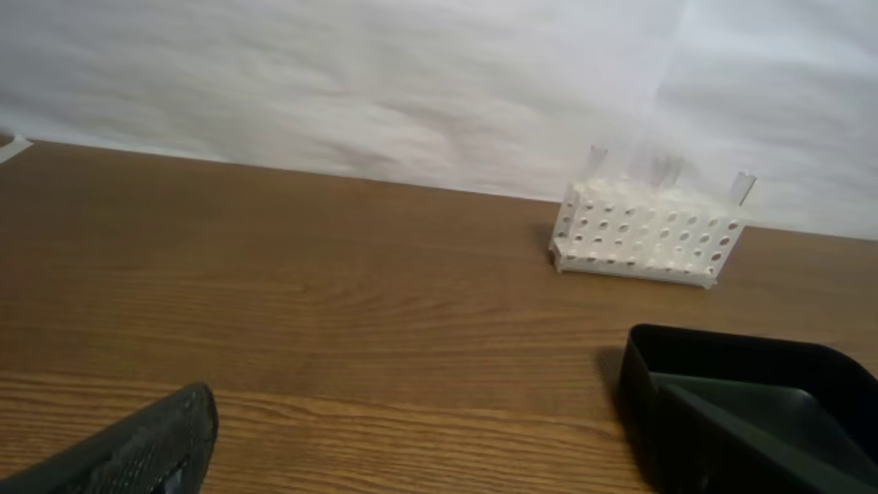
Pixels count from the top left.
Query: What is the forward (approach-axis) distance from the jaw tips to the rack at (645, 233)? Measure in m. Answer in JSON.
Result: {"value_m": 0.355}
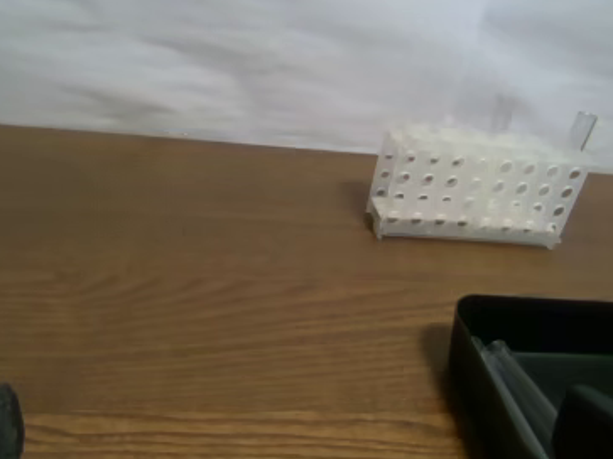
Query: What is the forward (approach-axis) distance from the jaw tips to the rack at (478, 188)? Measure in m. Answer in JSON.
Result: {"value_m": 0.375}
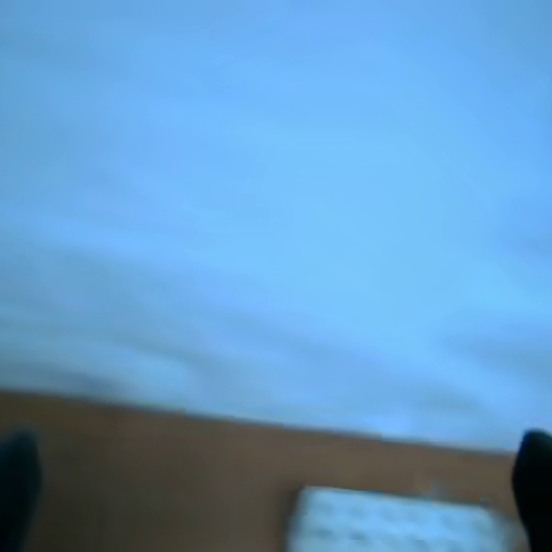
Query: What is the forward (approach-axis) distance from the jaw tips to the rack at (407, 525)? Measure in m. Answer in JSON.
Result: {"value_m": 0.225}
